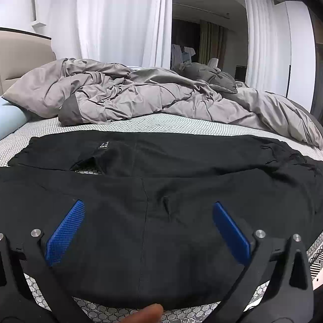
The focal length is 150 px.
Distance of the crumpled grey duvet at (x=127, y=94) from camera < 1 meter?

yes

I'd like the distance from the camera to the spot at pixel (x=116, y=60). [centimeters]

184.6 centimeters

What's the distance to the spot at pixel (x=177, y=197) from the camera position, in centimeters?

22.3 centimeters

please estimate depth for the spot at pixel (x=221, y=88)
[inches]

29.7 inches

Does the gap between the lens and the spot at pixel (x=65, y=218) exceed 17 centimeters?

no

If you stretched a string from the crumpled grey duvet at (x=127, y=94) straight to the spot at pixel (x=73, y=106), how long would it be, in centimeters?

26.1 centimeters

